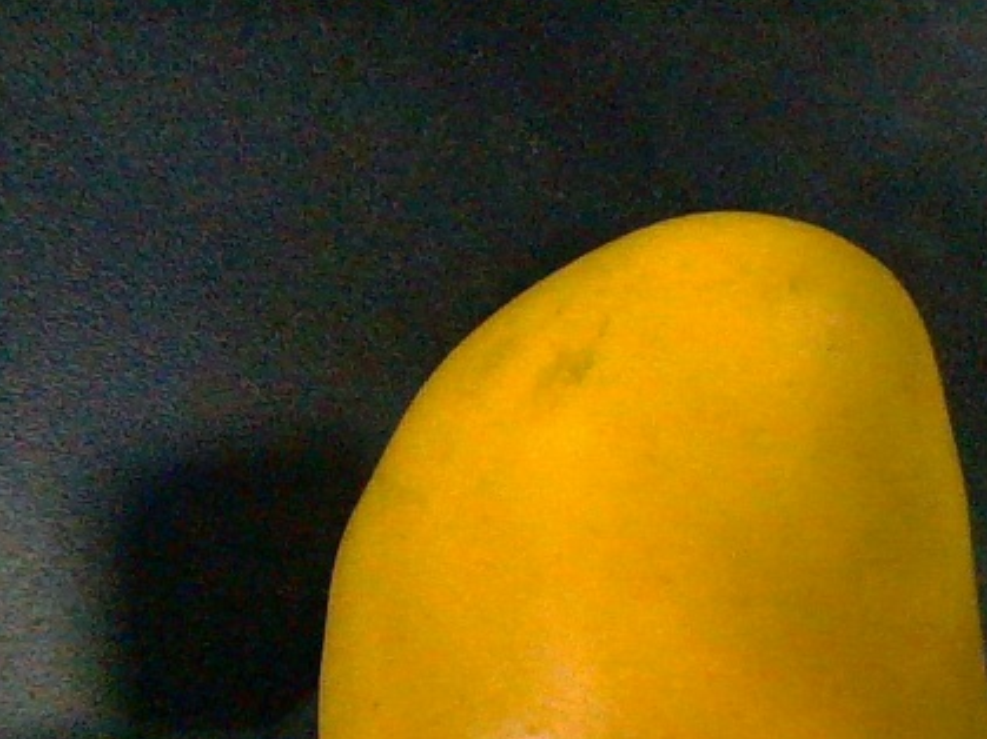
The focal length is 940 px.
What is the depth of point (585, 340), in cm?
7.6
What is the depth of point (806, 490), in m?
0.07
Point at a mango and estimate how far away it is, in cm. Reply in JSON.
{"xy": [681, 678], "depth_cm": 6.7}
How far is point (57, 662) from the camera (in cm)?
9.8
